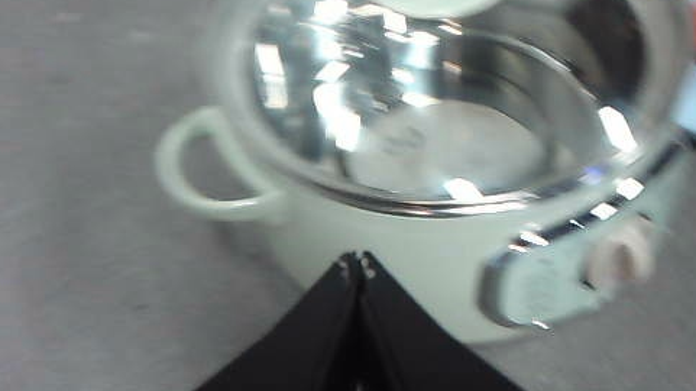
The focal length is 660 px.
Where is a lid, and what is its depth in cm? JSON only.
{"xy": [450, 52], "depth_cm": 43.3}
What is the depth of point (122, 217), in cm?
45.1
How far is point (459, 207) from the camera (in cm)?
26.1
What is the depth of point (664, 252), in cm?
38.7
